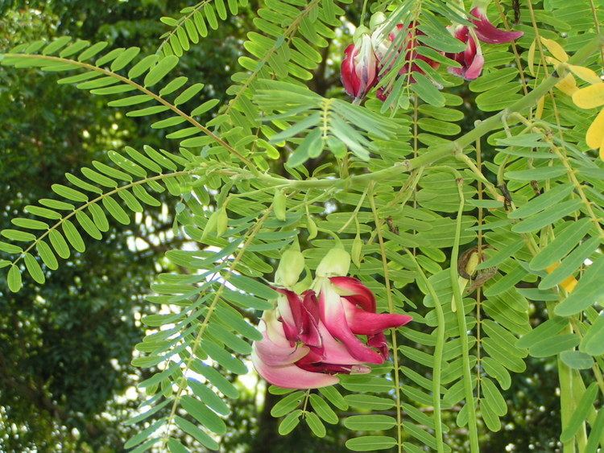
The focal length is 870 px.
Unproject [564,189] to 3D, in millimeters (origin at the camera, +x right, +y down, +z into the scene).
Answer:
(162, -23, 538)

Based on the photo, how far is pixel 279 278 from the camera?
576 millimetres

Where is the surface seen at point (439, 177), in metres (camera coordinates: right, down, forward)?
(0.12, -0.04, 0.74)

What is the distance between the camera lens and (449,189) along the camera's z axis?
75cm

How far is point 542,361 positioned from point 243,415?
0.88 m

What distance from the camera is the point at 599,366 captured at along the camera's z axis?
533 millimetres

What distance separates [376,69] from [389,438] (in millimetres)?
296

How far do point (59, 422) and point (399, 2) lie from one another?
1836 millimetres

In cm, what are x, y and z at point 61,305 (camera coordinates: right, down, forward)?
(-61, 20, 221)

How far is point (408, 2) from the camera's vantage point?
644mm

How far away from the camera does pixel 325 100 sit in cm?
48

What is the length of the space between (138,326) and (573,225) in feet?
6.06

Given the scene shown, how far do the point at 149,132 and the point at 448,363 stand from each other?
164 centimetres

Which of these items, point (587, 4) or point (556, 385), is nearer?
point (587, 4)

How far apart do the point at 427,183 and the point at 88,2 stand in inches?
68.3

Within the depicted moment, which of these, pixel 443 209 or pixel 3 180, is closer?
pixel 443 209

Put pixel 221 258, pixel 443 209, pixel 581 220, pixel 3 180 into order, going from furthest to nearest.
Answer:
pixel 3 180
pixel 443 209
pixel 221 258
pixel 581 220

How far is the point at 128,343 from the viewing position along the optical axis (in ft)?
7.19

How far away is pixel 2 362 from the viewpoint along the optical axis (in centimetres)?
228

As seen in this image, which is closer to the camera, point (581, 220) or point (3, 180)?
point (581, 220)

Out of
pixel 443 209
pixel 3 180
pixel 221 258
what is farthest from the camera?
pixel 3 180

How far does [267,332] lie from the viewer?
1.82ft

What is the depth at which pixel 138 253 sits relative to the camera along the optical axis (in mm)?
2447
